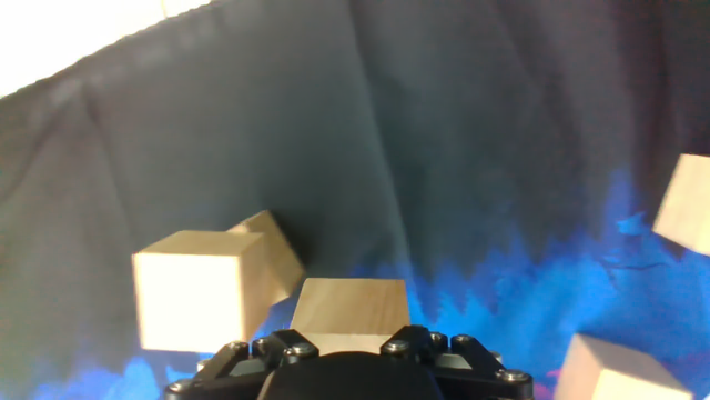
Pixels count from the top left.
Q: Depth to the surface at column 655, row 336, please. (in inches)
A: Approximately 15.2 inches.
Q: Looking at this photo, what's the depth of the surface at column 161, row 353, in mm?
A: 425 millimetres.
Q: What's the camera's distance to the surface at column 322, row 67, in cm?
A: Approximately 37.7 centimetres.
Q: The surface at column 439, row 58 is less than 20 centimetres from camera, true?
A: No.
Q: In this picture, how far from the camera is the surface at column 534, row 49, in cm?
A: 36.0 centimetres.
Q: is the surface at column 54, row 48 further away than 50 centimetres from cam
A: No.
